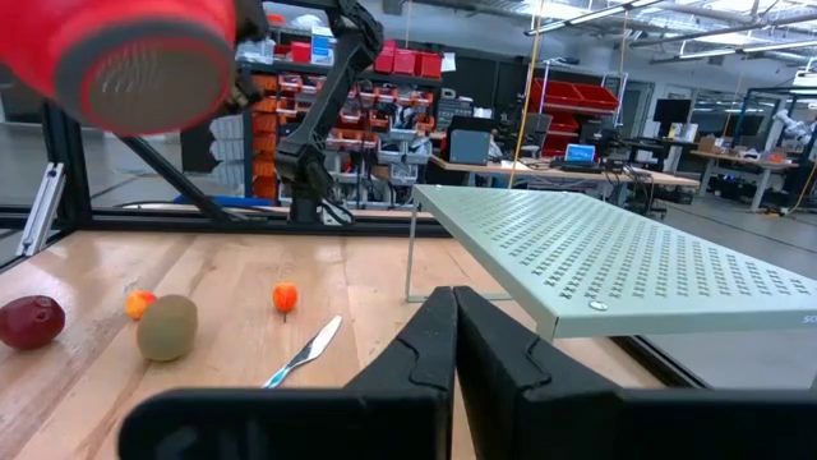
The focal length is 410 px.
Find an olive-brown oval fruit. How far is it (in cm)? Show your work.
Position in the image: (166, 332)
Edge pixels: (167, 295), (167, 360)
Span in pixels = 360 - 295 = 65 px
Real span ≈ 6.2 cm
Depth = focal length * real span / span in pixels = 410 * 6.2 / 65 = 39.1 cm
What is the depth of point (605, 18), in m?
5.060
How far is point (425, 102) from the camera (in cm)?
238.0
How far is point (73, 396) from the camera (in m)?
0.322
